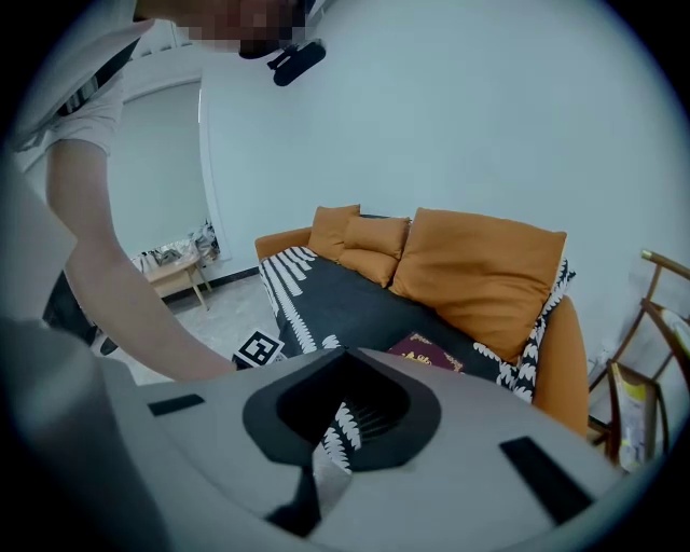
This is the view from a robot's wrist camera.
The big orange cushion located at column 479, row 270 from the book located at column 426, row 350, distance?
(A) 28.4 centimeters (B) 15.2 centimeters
A
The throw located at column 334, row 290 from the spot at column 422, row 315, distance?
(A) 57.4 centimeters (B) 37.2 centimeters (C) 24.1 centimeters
B
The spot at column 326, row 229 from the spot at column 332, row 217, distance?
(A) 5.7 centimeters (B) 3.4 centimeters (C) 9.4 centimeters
C
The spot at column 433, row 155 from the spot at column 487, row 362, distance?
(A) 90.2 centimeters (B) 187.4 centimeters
A
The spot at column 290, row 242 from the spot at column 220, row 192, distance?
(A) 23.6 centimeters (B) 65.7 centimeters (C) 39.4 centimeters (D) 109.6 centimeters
D
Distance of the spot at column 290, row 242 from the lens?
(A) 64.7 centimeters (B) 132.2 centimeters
B
